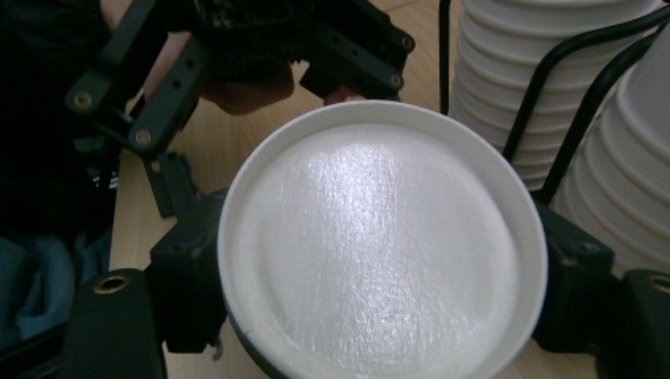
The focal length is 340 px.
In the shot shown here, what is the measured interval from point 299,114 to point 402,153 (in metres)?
0.269

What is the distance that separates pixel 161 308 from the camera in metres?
0.068

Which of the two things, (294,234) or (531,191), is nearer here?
(294,234)

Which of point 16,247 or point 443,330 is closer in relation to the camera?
point 443,330

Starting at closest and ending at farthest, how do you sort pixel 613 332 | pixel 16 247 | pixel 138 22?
pixel 613 332, pixel 138 22, pixel 16 247

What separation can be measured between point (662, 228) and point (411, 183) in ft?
0.334

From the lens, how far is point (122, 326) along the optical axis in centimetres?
5.5

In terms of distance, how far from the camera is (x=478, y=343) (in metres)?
0.068

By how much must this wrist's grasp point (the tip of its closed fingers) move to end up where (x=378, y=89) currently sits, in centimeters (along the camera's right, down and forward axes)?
(1.1, -5.2, 4.3)

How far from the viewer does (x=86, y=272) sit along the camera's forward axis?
0.894 feet

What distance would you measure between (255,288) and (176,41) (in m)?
0.122

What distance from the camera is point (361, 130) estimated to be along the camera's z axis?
0.294 feet

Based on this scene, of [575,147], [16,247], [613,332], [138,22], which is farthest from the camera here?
[16,247]

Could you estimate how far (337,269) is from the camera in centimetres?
7.5

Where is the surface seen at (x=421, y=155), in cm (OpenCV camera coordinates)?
(2.2, -0.8, 8.7)

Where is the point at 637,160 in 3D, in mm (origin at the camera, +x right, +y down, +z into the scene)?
(105, -10, 118)

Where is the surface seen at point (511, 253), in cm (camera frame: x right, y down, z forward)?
(4.0, 1.4, 7.7)

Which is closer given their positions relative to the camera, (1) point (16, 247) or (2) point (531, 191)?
(2) point (531, 191)

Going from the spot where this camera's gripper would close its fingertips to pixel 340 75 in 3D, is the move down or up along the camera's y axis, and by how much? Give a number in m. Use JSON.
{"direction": "up", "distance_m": 0.058}

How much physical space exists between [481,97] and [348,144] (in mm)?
138

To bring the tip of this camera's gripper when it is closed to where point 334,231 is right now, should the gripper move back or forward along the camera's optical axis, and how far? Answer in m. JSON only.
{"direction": "back", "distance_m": 0.033}

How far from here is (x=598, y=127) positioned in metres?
0.139

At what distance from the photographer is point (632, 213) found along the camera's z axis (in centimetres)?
12.5

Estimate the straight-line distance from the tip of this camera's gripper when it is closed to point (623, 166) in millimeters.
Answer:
98

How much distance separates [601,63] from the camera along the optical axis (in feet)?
0.513

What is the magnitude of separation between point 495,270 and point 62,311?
0.268m
